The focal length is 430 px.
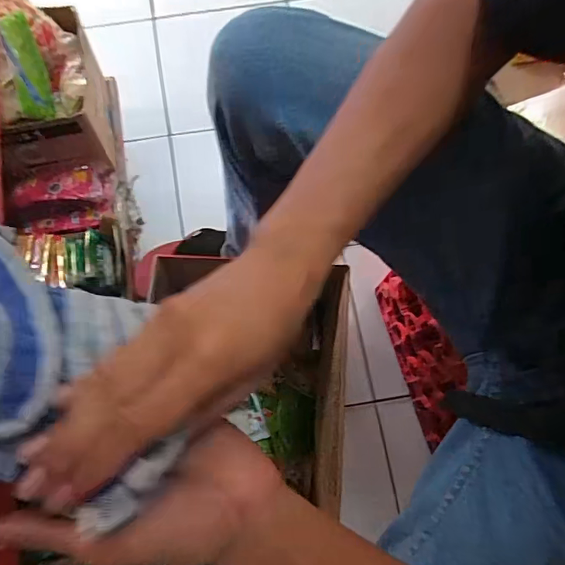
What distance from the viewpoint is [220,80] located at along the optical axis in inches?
14.36

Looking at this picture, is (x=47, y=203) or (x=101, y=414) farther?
(x=47, y=203)

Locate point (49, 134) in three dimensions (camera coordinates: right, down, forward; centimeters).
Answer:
(-35.2, -21.8, 66.7)

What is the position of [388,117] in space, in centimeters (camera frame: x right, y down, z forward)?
(7.1, -10.9, 31.5)

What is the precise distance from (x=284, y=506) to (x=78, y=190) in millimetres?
669

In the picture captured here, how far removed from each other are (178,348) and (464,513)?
11.06 inches

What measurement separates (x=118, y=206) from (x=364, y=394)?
1.812 feet

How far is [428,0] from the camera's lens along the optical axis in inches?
12.96

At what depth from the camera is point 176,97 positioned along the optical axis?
46.56 inches

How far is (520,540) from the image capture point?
308 millimetres

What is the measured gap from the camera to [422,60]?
328 millimetres

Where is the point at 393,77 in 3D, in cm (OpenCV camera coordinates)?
(7.6, -14.0, 32.6)

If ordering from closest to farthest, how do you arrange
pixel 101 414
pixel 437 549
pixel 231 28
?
1. pixel 101 414
2. pixel 437 549
3. pixel 231 28

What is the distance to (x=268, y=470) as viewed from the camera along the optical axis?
22.4 centimetres

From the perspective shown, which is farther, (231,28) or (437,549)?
(231,28)

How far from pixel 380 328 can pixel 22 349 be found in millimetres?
679

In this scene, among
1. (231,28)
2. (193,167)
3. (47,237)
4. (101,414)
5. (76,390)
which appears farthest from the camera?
(193,167)

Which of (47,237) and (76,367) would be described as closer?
(76,367)

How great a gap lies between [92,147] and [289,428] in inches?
21.40

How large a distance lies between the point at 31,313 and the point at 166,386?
100 millimetres

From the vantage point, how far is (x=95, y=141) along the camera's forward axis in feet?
2.284

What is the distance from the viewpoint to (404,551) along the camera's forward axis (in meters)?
0.331

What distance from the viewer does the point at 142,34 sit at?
1.033 meters
